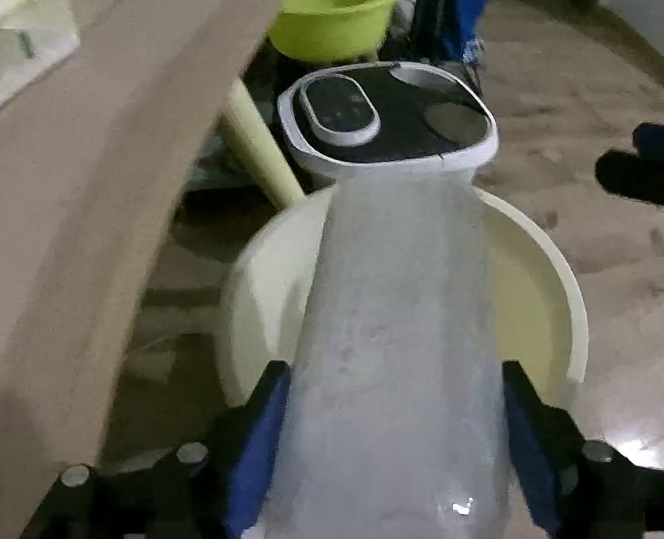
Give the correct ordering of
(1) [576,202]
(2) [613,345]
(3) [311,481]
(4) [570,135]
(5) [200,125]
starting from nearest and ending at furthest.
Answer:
(3) [311,481] → (5) [200,125] → (2) [613,345] → (1) [576,202] → (4) [570,135]

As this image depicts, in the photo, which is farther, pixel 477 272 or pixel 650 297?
pixel 650 297

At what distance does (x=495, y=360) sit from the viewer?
0.11 metres

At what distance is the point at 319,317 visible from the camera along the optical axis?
117 mm

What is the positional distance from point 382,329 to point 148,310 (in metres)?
0.95

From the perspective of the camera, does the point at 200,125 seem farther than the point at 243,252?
No

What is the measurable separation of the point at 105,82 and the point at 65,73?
0.161ft

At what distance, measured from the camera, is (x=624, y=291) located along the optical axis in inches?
33.56

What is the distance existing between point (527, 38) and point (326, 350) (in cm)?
198.2

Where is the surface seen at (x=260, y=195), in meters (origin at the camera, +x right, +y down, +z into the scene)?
(-0.193, -0.192, 1.089)

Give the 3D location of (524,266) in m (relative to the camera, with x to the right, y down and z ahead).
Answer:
(0.138, -0.002, 0.279)

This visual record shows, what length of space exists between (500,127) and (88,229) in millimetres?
1299

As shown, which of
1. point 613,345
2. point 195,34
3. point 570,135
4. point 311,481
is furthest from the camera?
point 570,135

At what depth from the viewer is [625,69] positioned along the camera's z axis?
141.5 centimetres

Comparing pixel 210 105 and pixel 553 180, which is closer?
pixel 210 105

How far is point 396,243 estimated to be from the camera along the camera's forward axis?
0.13 metres

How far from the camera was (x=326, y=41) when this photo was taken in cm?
85.9

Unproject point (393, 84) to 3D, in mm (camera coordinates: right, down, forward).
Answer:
(116, -372, 777)

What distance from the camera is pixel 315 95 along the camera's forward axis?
2.415ft

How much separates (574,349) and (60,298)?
252 millimetres

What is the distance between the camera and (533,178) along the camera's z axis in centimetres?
106.9

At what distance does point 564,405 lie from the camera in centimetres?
19.3

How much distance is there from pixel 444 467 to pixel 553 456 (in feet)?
0.08
